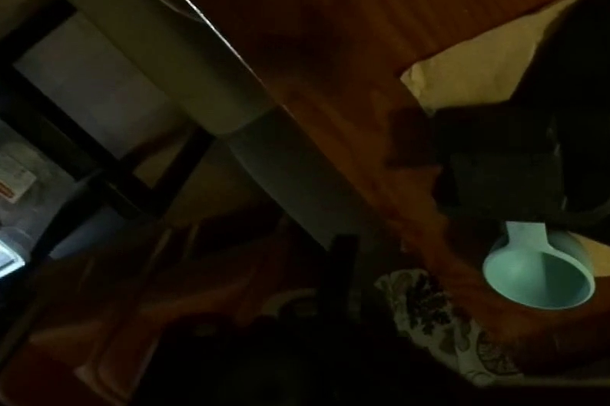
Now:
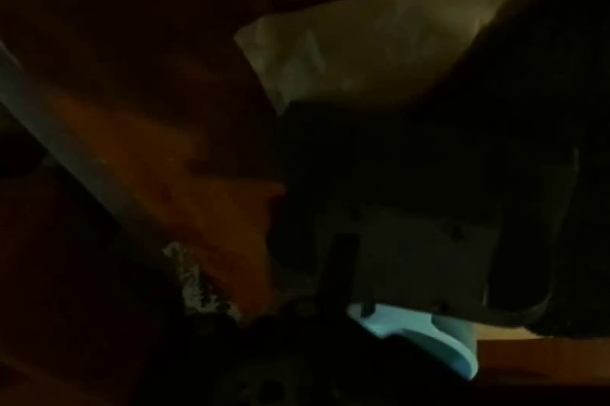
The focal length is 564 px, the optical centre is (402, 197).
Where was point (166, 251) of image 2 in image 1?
[377, 284]
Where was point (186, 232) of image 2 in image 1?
[388, 210]
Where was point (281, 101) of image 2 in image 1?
[431, 111]
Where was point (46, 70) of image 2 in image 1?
[307, 118]
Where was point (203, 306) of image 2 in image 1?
[412, 328]
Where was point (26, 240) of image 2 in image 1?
[274, 284]
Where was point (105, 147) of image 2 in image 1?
[338, 159]
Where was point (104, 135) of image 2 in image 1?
[337, 151]
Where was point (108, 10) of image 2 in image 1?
[336, 78]
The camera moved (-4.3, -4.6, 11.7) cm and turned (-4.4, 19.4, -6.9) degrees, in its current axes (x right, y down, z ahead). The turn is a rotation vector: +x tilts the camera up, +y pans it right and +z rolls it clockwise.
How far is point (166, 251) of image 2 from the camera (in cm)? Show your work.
Match in image 1: (377, 284)
Lens distortion: small
Without the rotation = (377, 284) rotated by (4.4, -19.4, 6.9) degrees = (168, 229)
Disparity in y = 229 - 251 = -22 px
Pixels from centre = 229 - 197 = 32 px
Depth = (focal length * move down - pixels from centre * move ahead) / disparity = (564 * (-4.6) - 32 * 11.7) / (-22) = (-2594.4 - 374.4) / (-22) = -2968.8 / (-22) = 134.9 cm
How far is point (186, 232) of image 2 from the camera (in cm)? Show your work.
Match in image 1: (388, 210)
Lens distortion: small
Without the rotation = (388, 210) rotated by (4.4, -19.4, 6.9) degrees = (189, 152)
Disparity in y = 152 - 232 = -80 px
Pixels from centre = 152 - 197 = -45 px
Depth = (focal length * move down - pixels from centre * move ahead) / disparity = (564 * (-4.6) - (-45) * 11.7) / (-80) = (-2594.4 - (-526.5)) / (-80) = -2067.9 / (-80) = 25.8 cm
